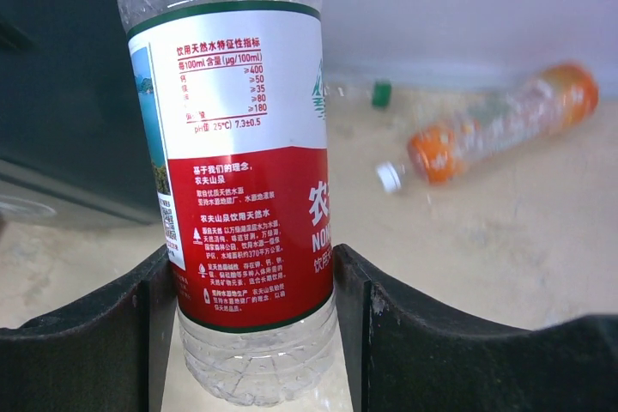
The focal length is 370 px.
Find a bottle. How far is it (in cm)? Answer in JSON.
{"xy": [548, 105], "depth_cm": 36.7}
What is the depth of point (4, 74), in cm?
24.4
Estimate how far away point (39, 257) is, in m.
0.586
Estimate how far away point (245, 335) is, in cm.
11.0
